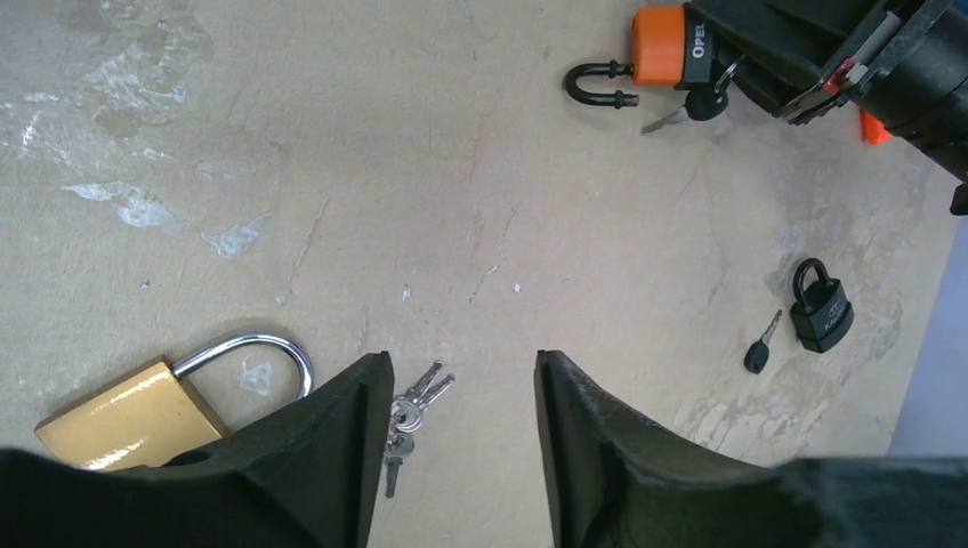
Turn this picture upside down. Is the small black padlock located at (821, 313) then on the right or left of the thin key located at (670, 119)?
left

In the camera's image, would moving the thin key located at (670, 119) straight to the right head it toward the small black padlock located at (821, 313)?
yes

